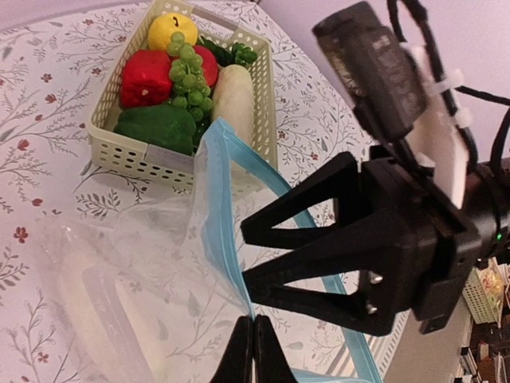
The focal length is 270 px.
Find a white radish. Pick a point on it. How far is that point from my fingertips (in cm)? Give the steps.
Where the fingertips would meet: at (253, 325), depth ≈ 9.4 cm
White radish: at (233, 97), depth ≈ 34.4 cm
Ahead = object depth − fingertip depth = 34.4 − 9.4 = 25.0 cm
Right of the fingertips ≈ -2.6 cm
Down from the fingertips ≈ -17.0 cm
Distance = √(ahead² + right² + down²) = √(25.0² + (-2.6)² + (-17.0)²) = 30.3 cm
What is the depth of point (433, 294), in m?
0.088
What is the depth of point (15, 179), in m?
0.219
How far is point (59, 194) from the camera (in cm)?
24.3
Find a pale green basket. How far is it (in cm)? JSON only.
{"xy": [115, 152], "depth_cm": 24.3}
